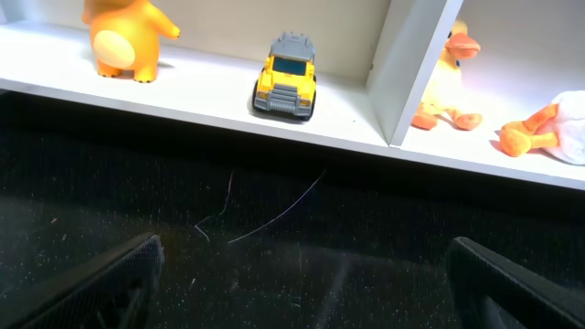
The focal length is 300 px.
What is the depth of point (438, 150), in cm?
30.9
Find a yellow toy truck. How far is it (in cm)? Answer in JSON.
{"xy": [285, 88], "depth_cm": 28.2}
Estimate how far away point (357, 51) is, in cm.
42.2
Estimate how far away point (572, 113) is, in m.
0.306
